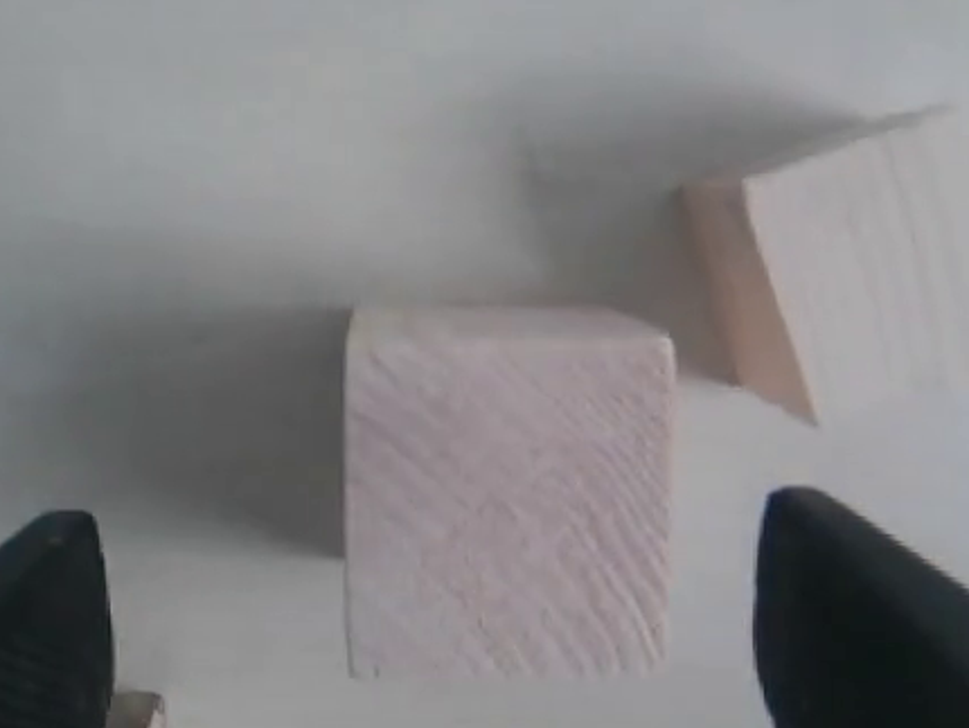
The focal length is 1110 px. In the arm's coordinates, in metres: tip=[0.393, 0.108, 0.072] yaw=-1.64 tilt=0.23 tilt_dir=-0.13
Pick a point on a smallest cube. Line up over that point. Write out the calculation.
Smallest cube: at (510, 429)
Spot straight below the gripper: (414, 469)
Offset right in the image ≈ 0.014 m
Offset up in the image ≈ 0.006 m
Image right, in the arm's axes = (cos(yaw), sin(yaw)) = (cos(-1.64), sin(-1.64)) = (-0.069, -0.998)
Image up, in the arm's axes = (-sin(yaw), cos(yaw)) = (0.998, -0.069)
Move = offset right × image right + offset up × image up = 0.014 × (-0.069, -0.998) + 0.006 × (0.998, -0.069) = (0.005, -0.014) m
Goal = tip + move = (0.393, 0.108) + (0.005, -0.014) = (0.398, 0.094) m
Length of the move = √(0.005² + (-0.014)²) = 0.015 m
Lined up before the move (within 0.02 m)? 0.015 < 0.02, so yes
